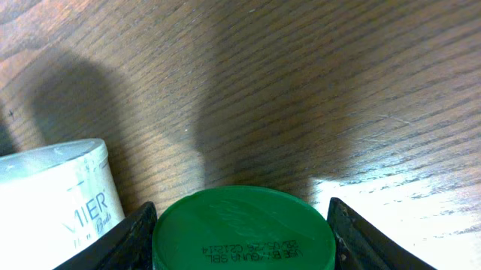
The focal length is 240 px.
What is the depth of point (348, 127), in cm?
10.3
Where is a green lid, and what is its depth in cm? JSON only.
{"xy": [237, 227], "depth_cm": 8.3}
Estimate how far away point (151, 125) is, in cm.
13.2
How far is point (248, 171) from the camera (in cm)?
12.2
